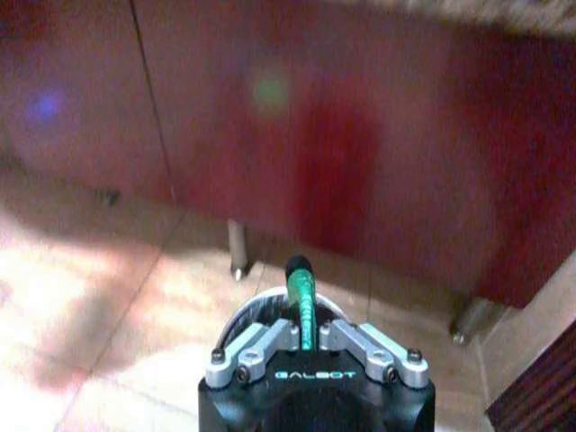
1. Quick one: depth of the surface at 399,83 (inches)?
around 16.8 inches
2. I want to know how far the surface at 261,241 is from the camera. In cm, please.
around 89.4 centimeters
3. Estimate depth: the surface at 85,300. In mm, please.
around 750 millimeters
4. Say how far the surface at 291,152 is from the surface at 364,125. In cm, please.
around 13.5 centimeters
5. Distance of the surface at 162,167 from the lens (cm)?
around 64.0 centimeters
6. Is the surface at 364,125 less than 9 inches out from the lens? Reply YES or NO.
NO
